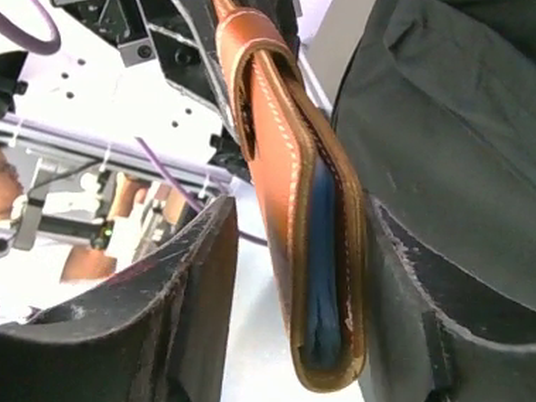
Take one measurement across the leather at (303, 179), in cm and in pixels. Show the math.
Real size ≈ 8.9 cm
Opposite edges: (262, 13), (353, 381)
Apparent size = √((353 - 262)² + (381 - 13)²) = 379 px
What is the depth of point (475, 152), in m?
0.32
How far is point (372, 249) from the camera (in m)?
0.12
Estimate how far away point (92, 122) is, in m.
0.53
